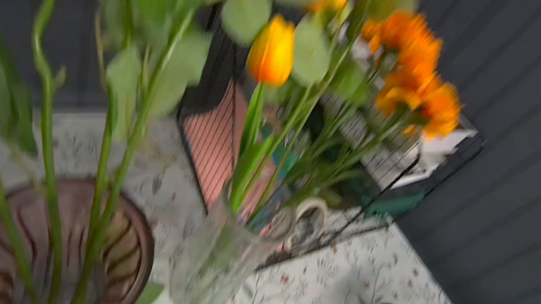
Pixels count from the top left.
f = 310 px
What would you say the width of the orange tulip at column 270, row 57 is (cm)?

3.2cm

What distance is the orange tulip at column 270, row 57 from the camera at (cm)?

23.3cm

